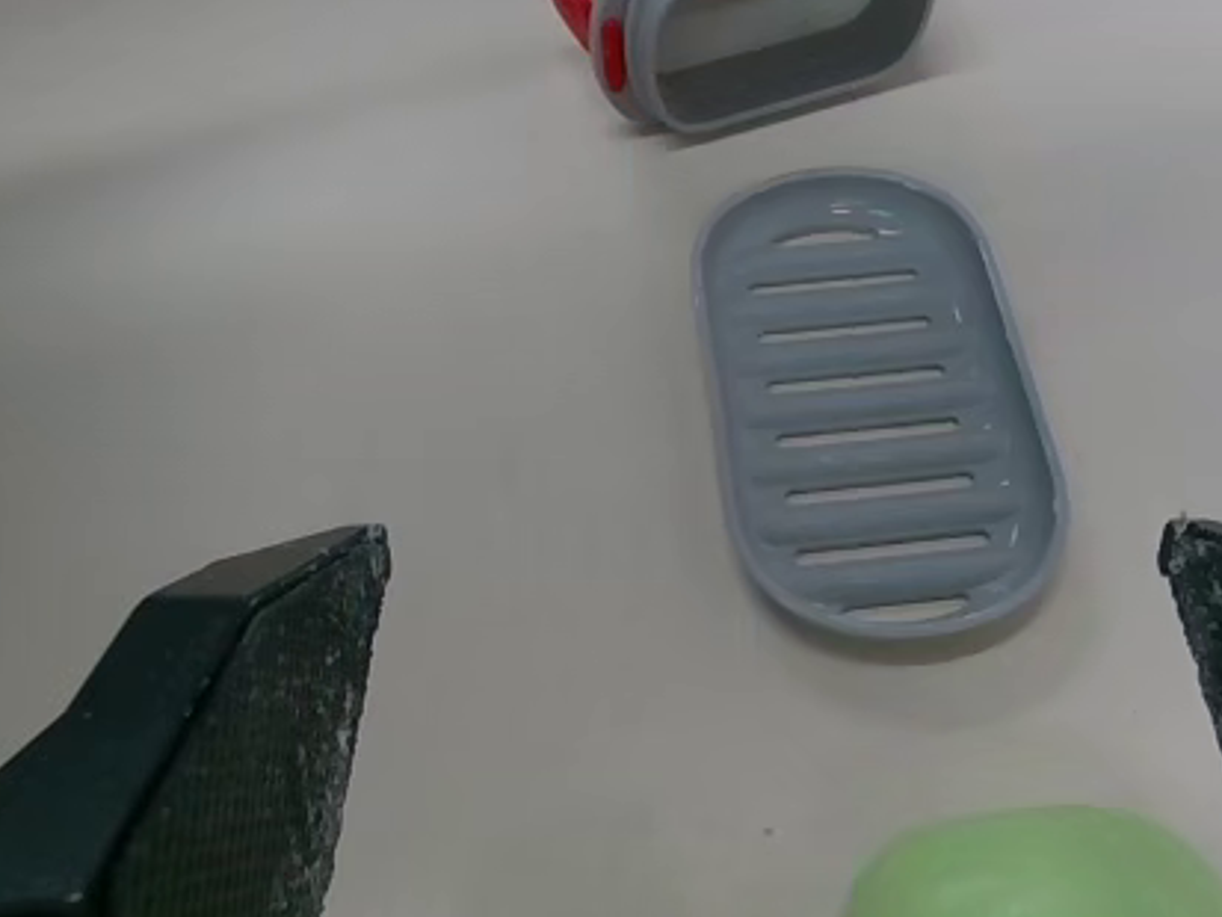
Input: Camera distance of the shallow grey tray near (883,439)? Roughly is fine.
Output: About 21 cm
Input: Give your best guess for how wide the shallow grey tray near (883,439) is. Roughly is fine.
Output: About 6 cm
